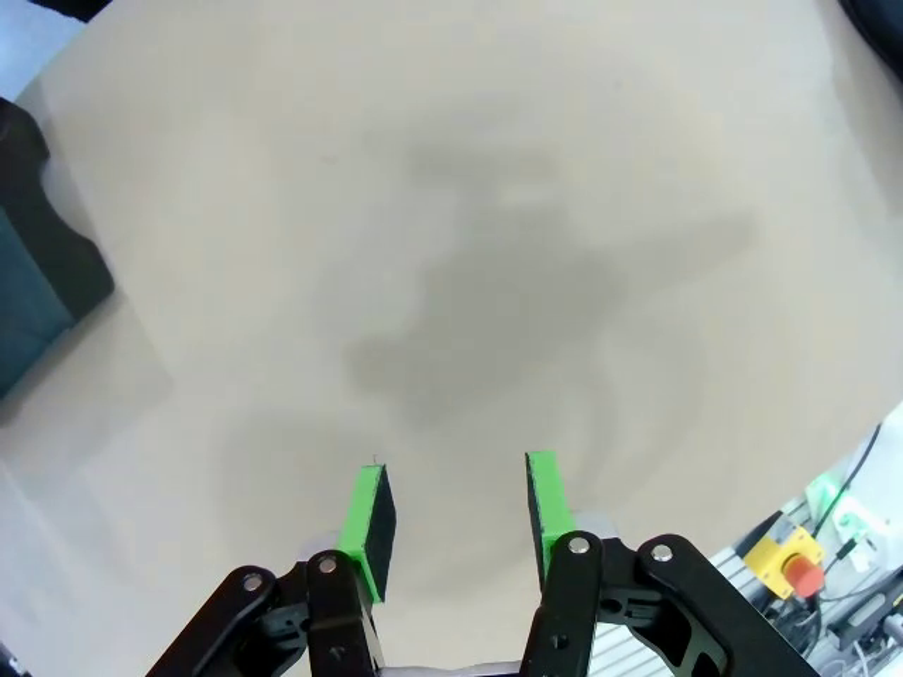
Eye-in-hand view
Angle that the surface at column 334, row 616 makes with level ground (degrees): 87
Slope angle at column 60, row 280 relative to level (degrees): 90
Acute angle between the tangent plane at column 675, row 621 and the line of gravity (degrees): 18
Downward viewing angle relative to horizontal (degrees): 80
